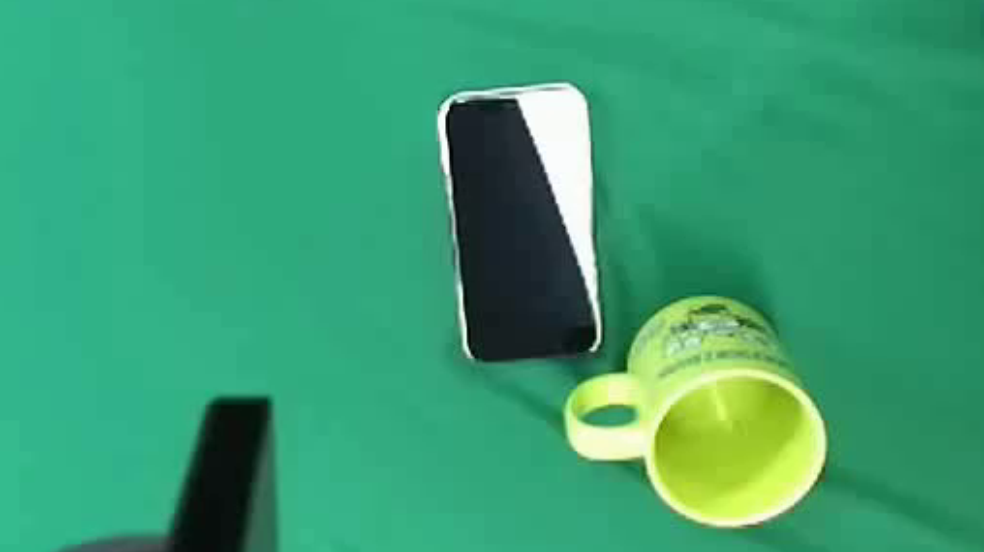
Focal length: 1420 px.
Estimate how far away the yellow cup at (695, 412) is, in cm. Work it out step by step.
Real size ≈ 11.5 cm
Endpoints: (632, 344), (786, 510)
Apparent size = sqrt((786 - 632)^2 + (510 - 344)^2) = 226 px
Distance from the camera = focal length * real size / apparent size = 1420 * 11.5 / 226 = 72.3 cm
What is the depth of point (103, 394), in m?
0.794
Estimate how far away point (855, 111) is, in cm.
71.8
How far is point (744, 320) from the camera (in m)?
0.730
